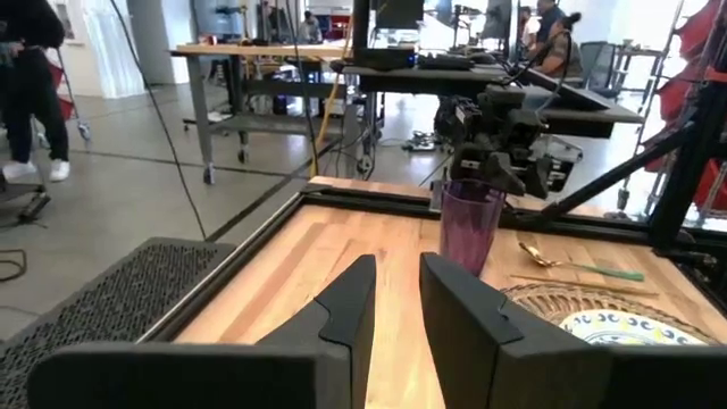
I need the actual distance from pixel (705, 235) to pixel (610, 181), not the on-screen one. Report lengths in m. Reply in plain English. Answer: It's about 0.239m.
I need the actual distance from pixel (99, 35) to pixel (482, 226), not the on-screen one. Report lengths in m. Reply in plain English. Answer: It's about 6.257m.
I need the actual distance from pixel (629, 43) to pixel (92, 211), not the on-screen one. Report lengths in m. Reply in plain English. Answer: It's about 5.205m.
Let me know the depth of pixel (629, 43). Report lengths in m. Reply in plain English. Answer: 3.910m.
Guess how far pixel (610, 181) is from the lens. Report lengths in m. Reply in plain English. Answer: About 0.687m.
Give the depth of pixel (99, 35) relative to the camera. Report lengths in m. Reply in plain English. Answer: I'd say 4.917m.
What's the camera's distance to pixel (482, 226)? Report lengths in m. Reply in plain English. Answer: Roughly 0.515m.
